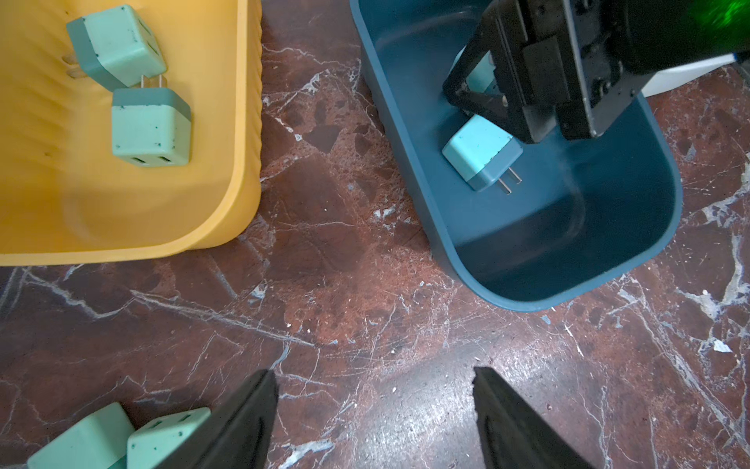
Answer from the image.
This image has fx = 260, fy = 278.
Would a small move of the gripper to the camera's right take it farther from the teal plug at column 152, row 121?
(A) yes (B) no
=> A
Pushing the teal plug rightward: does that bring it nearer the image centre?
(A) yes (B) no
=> A
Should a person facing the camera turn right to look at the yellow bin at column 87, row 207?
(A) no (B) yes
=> B
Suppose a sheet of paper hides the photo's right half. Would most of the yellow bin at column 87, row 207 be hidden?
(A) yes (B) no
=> B
